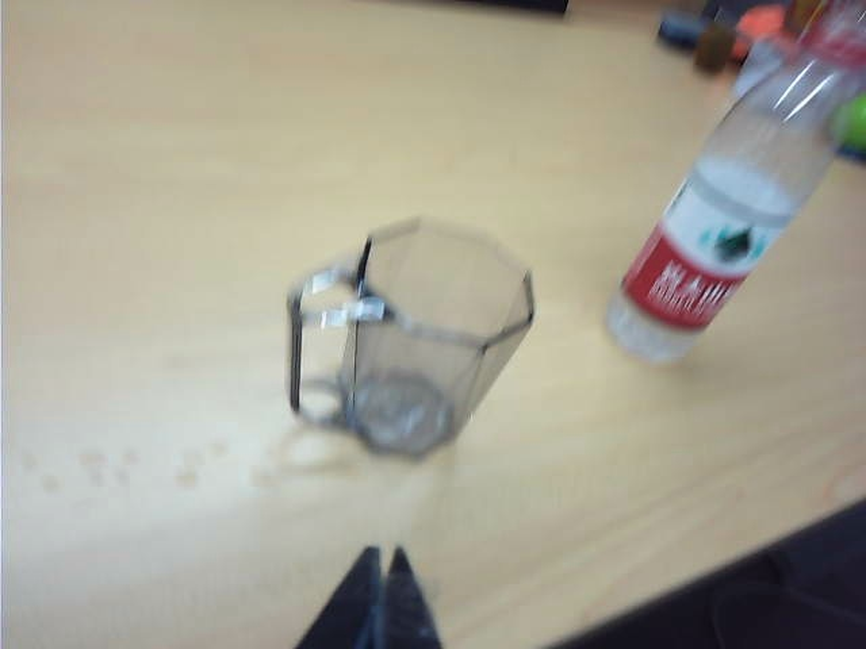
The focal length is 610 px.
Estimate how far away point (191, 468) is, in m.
0.29
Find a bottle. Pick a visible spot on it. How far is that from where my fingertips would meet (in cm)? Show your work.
Where the fingertips would meet: pixel (384, 572), depth: about 9.5 cm
Bottle: pixel (765, 158), depth: about 33.2 cm
Ahead = object depth - fingertip depth = 33.2 - 9.5 = 23.7 cm
Right of the fingertips: about 18.2 cm
Down from the fingertips: about -12.8 cm
Total distance = sqrt(ahead^2 + right^2 + down^2) = sqrt(23.7^2 + 18.2^2 + (-12.8)^2) = 32.5 cm
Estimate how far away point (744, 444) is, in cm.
40.2
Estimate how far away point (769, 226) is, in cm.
35.3
